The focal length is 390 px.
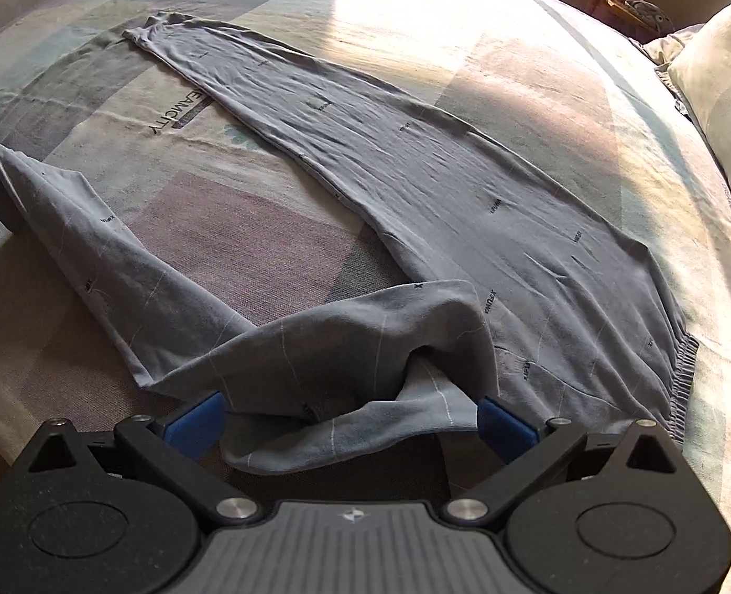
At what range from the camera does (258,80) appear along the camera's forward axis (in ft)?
1.25

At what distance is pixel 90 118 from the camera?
1.056 feet

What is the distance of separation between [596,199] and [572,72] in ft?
1.16

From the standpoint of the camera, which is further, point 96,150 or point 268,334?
point 96,150

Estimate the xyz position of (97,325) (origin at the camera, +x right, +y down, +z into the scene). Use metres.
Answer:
(-0.185, 0.019, 0.224)

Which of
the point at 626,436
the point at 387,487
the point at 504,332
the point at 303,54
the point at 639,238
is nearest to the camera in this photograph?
the point at 626,436

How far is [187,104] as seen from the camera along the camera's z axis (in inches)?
13.68

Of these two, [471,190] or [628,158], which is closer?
[471,190]

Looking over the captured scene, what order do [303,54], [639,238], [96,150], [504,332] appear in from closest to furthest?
[504,332] < [96,150] < [639,238] < [303,54]

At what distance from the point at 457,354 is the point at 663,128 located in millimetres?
712

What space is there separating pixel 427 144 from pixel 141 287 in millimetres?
285

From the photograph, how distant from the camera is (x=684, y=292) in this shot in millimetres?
324

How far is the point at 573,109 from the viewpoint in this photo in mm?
450

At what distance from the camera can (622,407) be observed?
9.53 inches

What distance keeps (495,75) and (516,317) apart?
0.38 meters

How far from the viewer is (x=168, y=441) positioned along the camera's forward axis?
8.8 cm

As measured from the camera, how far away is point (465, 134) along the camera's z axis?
1.197 feet

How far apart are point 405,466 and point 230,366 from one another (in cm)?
11.5

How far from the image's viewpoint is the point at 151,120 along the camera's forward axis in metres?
0.33

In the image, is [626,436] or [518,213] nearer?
[626,436]

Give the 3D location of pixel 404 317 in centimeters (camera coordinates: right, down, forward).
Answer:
(1.7, 0.9, 17.3)

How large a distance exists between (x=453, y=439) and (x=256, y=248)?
18.5cm

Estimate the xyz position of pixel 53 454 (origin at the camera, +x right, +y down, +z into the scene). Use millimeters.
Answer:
(-73, 37, 64)
